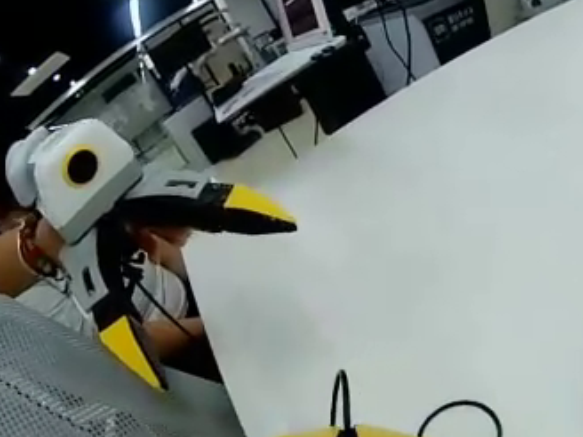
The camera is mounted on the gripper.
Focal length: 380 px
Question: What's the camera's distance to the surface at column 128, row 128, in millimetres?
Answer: 5194 mm, roughly.

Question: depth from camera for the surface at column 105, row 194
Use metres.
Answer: Looks like 0.239 m.

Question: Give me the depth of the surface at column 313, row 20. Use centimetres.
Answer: Roughly 63.8 cm from the viewpoint.

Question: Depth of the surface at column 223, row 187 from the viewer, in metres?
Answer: The camera is 0.243 m from the surface at column 223, row 187.

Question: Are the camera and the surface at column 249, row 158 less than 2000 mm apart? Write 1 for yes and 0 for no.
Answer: 0

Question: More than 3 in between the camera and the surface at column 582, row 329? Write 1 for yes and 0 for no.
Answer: 1

